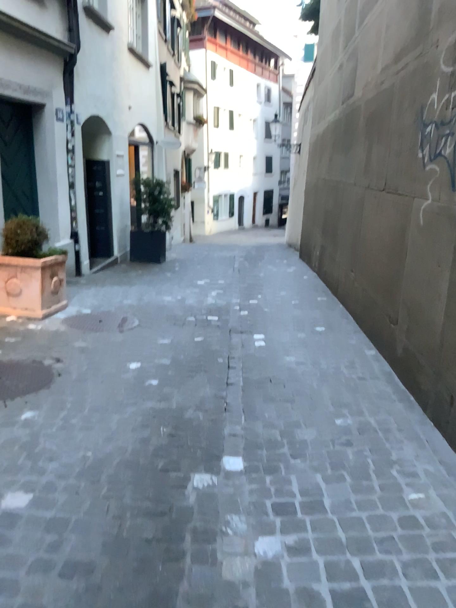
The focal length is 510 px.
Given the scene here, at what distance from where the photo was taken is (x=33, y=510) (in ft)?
6.50

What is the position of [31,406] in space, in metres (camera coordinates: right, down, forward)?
(-1.14, 0.63, 2.95)

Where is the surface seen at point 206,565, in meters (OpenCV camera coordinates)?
(-0.07, 0.91, 1.73)

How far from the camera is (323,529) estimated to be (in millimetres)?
1910

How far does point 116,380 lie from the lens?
3.40m

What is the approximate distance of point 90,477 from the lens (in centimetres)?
223

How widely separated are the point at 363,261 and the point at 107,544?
361 centimetres

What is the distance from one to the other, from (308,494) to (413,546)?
466 mm

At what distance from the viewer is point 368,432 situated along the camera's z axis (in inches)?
106

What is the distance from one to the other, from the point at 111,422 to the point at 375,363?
201 centimetres

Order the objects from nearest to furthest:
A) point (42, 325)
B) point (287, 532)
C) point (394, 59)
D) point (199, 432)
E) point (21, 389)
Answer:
point (287, 532) < point (199, 432) < point (21, 389) < point (394, 59) < point (42, 325)

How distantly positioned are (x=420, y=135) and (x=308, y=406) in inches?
71.0

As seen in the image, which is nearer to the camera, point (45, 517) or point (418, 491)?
point (45, 517)

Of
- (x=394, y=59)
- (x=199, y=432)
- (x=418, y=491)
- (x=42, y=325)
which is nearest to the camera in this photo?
(x=418, y=491)

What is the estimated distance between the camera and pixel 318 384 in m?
3.38

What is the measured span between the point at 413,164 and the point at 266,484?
2242 millimetres

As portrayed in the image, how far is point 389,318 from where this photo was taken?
3.67 m

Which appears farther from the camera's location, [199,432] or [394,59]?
[394,59]

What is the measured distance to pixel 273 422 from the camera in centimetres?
283

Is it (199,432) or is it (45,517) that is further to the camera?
(199,432)

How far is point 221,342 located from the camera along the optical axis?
438cm

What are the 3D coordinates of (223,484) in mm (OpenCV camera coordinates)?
(-16, 813, 2213)

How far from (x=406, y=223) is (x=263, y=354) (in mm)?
1463
